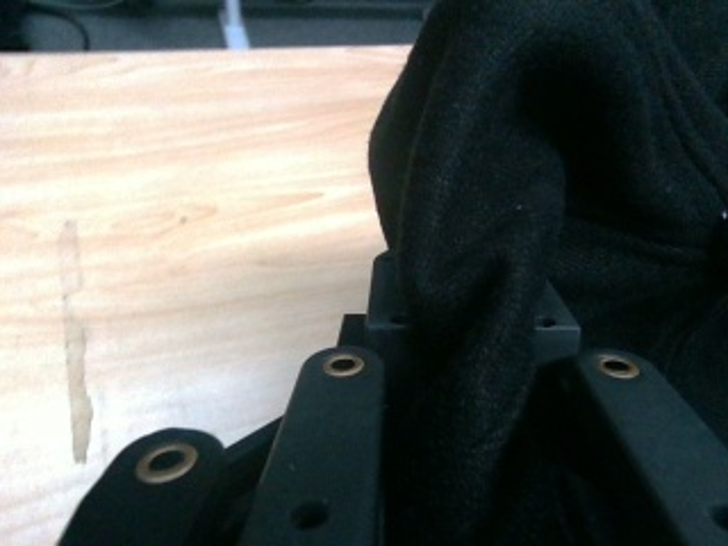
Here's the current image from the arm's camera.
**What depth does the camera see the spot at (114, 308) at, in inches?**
11.0 inches

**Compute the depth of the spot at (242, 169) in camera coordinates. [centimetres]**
36.1 centimetres

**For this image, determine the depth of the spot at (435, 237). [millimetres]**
80 millimetres

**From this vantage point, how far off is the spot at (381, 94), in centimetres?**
44.9 centimetres

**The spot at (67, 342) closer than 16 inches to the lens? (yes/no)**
Yes

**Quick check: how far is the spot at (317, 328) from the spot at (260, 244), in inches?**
2.8 inches

